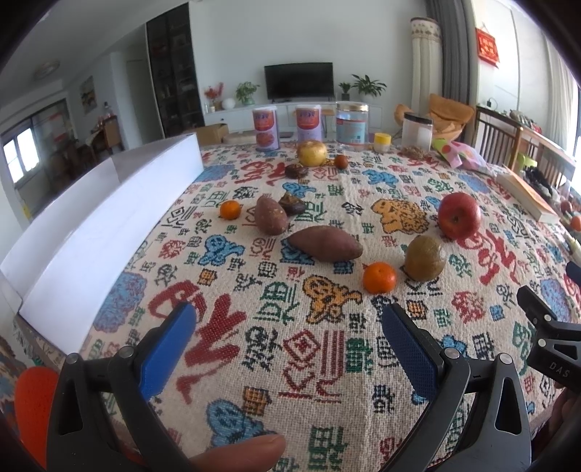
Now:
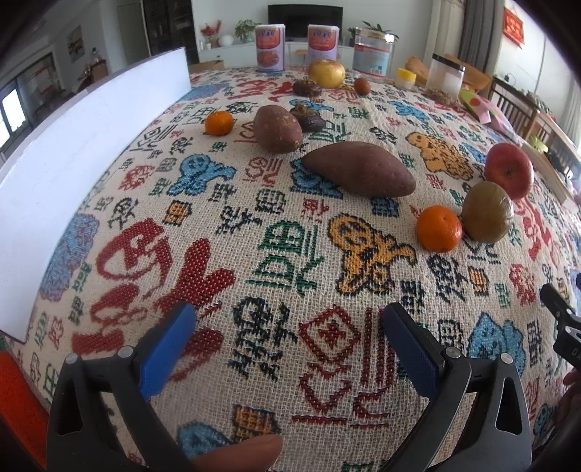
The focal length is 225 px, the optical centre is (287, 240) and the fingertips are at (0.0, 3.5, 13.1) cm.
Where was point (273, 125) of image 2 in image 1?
[267, 217]
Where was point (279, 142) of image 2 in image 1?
[271, 229]
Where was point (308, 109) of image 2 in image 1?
[293, 197]
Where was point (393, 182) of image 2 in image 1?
[344, 251]
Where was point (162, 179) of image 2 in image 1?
[193, 253]
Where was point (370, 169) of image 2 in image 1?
[328, 245]
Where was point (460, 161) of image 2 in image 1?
[418, 217]
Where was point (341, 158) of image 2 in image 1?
[310, 239]
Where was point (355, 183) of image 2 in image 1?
[320, 255]
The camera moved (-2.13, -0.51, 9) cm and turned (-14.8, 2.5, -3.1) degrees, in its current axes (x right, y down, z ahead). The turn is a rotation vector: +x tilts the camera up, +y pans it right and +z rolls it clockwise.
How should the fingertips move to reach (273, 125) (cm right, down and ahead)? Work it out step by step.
Same point in image 1: (267, 217)
Lens distortion: too large to triangulate
Depth ≈ 16.6 cm
Right of the camera ≈ -1.1 cm
Down from the camera ≈ -9.4 cm
Offset = (right, down, depth) - fingertips = (-1.1, -9.4, 16.6) - (0.0, 3.5, 13.1) = (-1.1, -12.9, 3.5) cm
Between the fingers? no
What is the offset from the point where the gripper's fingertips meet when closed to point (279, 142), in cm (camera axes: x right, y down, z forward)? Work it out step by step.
Same point in image 1: (271, 229)
Lens distortion: too large to triangulate
Depth ≈ 16.9 cm
Right of the camera ≈ -0.7 cm
Down from the camera ≈ -7.9 cm
Offset = (right, down, depth) - fingertips = (-0.7, -7.9, 16.9) - (0.0, 3.5, 13.1) = (-0.7, -11.4, 3.8) cm
Between the fingers? no
